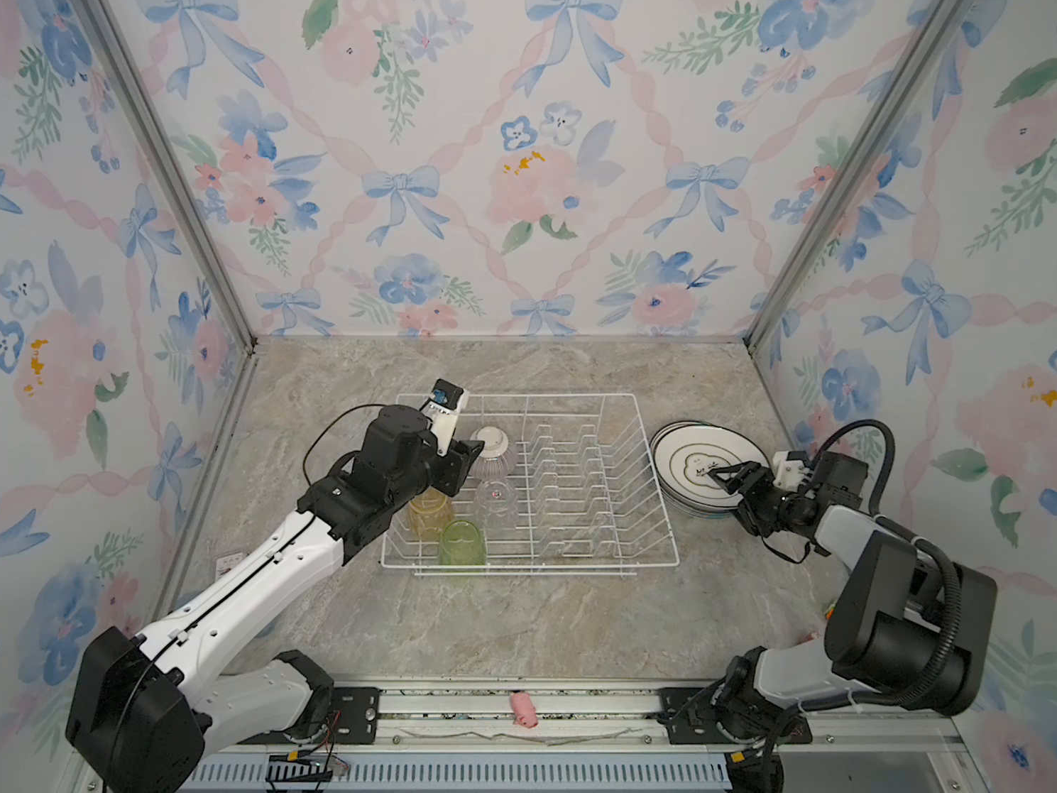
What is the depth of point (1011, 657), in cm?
66.7
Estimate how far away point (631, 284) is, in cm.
115.4
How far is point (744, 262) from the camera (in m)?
1.103
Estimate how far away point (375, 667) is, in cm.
79.7
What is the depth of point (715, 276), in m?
1.139
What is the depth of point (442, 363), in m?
1.192
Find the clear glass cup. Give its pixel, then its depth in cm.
(495, 500), 85.4 cm
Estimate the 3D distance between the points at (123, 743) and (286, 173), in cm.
87.1
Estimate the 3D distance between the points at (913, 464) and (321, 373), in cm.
108.7
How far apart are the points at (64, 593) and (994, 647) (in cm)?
122.2
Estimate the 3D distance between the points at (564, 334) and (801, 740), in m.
0.849
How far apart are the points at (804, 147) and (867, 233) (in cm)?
18.5
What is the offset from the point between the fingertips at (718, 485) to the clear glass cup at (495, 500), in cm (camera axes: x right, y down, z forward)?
-39.2, 1.0, -7.2
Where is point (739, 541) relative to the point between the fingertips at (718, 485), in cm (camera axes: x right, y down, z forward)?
3.8, 9.7, 0.1
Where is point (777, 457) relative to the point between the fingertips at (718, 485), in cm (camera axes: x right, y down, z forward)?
7.9, -5.5, -4.4
